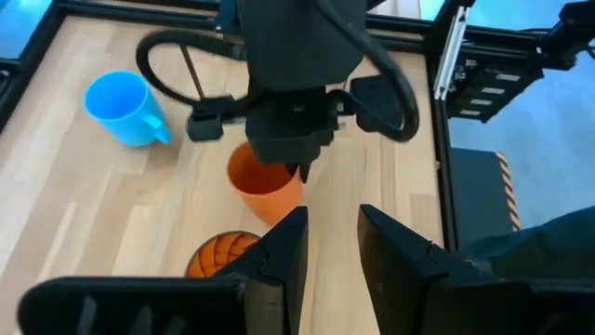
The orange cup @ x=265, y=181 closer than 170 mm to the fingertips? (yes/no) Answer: no
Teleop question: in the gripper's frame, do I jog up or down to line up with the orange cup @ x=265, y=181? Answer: down
